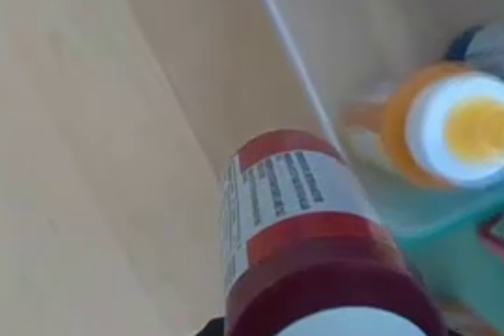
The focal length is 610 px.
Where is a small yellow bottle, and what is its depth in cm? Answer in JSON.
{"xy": [439, 127], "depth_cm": 15.1}
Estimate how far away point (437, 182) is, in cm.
16.6
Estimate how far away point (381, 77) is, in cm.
23.9
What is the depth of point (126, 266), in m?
0.250
